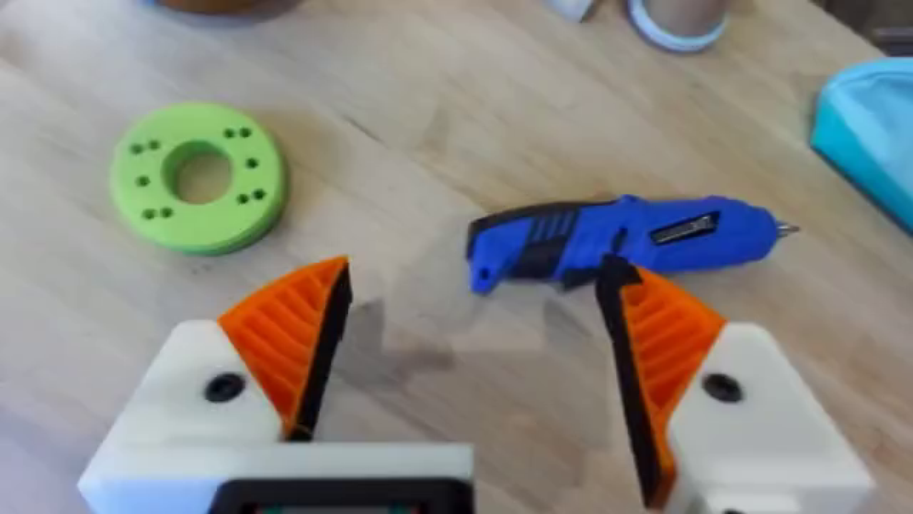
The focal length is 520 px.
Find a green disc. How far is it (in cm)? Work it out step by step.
Position in the image: (186, 130)
Edges: (198, 104), (198, 253)
Span in pixels = 253 - 104 = 149 px
Actual span ~ 8.6 cm
Depth = focal length * actual span / span in pixels = 520 * 8.6 / 149 = 30.0 cm
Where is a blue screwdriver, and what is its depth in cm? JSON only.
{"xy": [547, 242], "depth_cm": 30.3}
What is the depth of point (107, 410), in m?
0.276
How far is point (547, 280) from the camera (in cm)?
33.5
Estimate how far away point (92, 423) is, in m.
0.274
